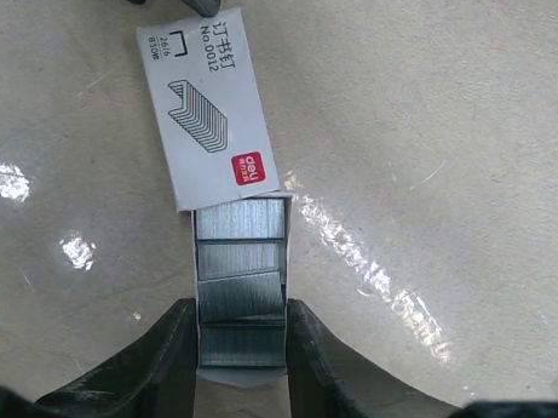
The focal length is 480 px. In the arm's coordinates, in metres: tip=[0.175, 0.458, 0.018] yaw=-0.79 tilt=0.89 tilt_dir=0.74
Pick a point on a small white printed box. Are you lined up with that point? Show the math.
Small white printed box: pixel (205, 101)
Where the gripper would land, going straight down: (242, 310)
Gap right in the image ≈ -0.012 m
Gap up in the image ≈ 0.064 m
Image right, in the arm's axes = (cos(yaw), sin(yaw)) = (cos(-0.79), sin(-0.79)) = (0.704, -0.710)
Image up, in the arm's axes = (-sin(yaw), cos(yaw)) = (0.710, 0.704)
Move = gap right * image right + gap up * image up = -0.012 * (0.704, -0.710) + 0.064 * (0.710, 0.704) = (0.037, 0.054) m
New position = tip + move = (0.175, 0.458) + (0.037, 0.054) = (0.212, 0.512) m
Length of the move = sqrt(0.037^2 + 0.054^2) = 0.065 m
Lined up (within 0.02 m)? 0.065 >= 0.02, so no
